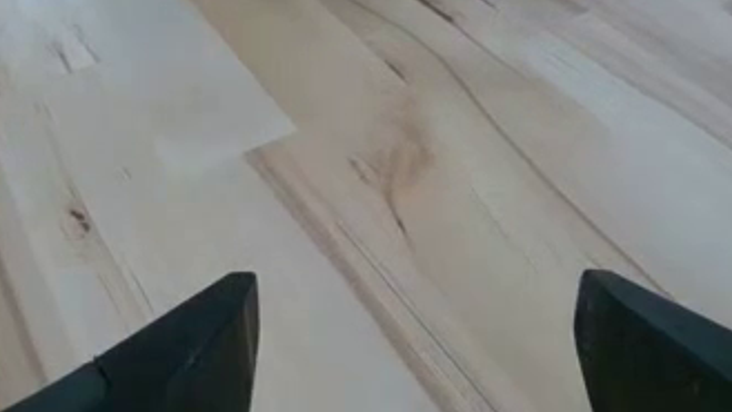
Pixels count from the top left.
**What's the z-distance of the point at <130, 121> from the camera? Answer in a sentence.**
It's about 24.0 centimetres away.

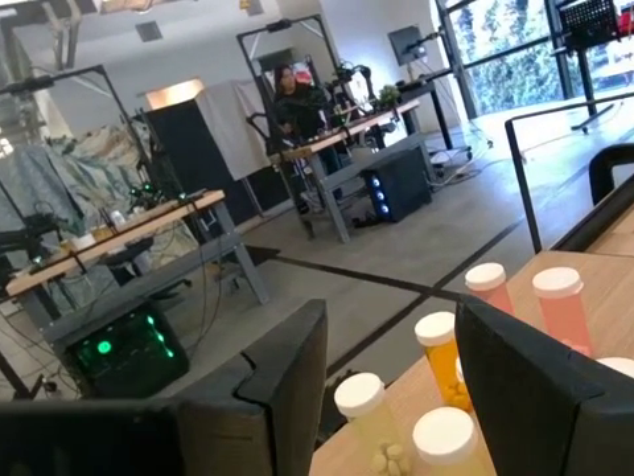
**What's the z-distance of the point at <322, 161> from the camera? Answer in a sentence.**
It's about 340.7 centimetres away.

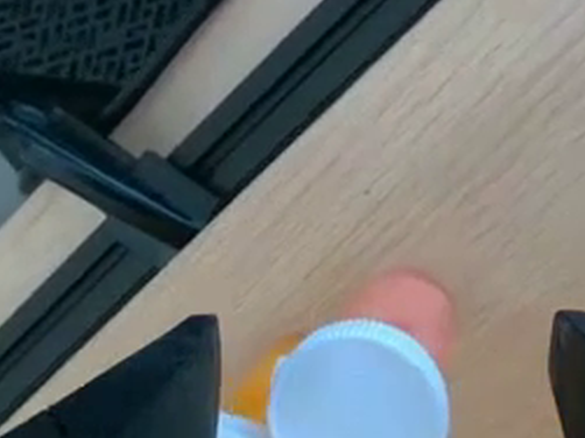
**What's the z-distance of the point at <399, 154> from the camera? Answer in a sentence.**
It's about 16.5 centimetres away.

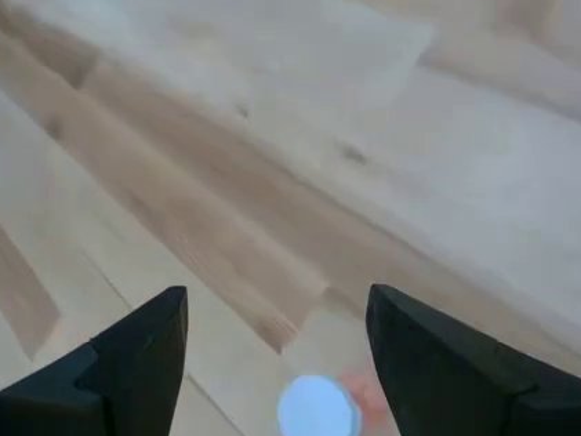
**What's the z-distance of the point at <424, 21> from the camera? Answer in a sentence.**
It's about 23.2 centimetres away.

